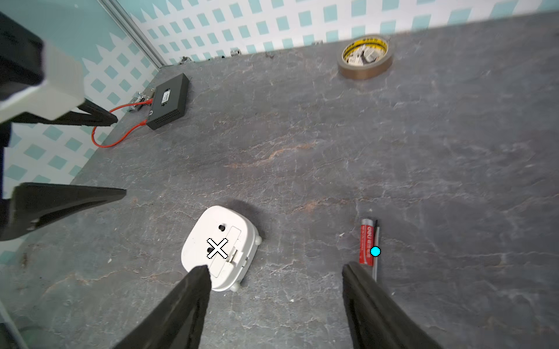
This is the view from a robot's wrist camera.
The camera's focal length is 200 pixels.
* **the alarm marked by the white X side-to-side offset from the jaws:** left 7.8 centimetres
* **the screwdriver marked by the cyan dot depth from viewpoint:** 22.8 centimetres
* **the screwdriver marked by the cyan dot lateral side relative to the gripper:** right
